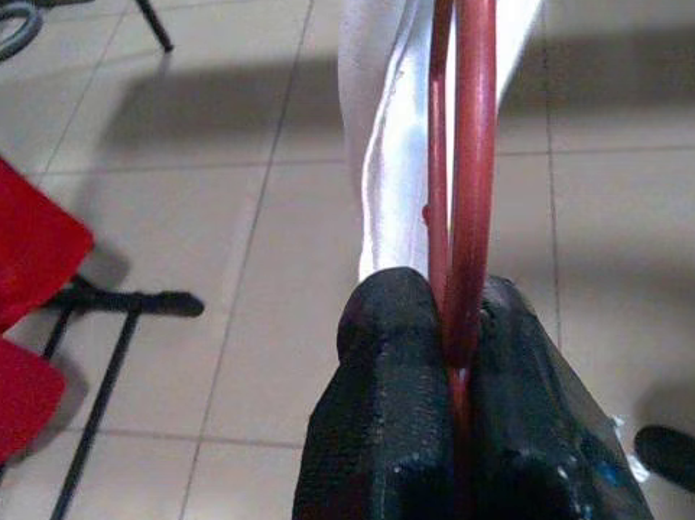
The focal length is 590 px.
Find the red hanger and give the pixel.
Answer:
(470, 123)

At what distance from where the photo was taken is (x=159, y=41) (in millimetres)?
1342

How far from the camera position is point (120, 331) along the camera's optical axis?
3.387 feet

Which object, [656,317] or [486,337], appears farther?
[656,317]

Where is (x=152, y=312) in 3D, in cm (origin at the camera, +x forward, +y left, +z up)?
(103.8, 33.8, -9.3)

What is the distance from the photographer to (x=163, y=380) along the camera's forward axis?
0.973m

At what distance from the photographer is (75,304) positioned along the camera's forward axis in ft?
3.510

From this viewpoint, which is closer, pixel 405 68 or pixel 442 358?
pixel 442 358

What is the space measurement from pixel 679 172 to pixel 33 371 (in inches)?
41.37

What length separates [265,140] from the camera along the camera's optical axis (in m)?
1.165

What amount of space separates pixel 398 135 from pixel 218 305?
0.906 m

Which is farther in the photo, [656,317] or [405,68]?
[656,317]

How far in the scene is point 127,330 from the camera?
102.9 centimetres

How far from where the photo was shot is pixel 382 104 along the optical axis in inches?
5.91

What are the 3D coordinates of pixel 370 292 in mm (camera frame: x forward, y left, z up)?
(81, -3, -5)

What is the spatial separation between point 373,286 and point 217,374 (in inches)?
36.11

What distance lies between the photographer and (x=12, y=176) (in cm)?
80.2

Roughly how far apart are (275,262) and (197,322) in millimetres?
167
